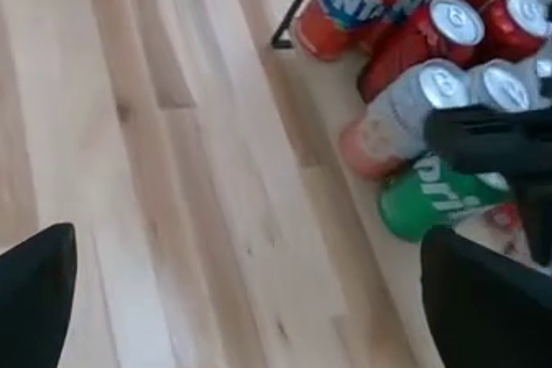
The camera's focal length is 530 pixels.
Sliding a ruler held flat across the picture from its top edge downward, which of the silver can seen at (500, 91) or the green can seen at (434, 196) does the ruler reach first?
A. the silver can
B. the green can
A
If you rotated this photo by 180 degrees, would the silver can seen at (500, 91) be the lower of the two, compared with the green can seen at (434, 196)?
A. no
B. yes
B
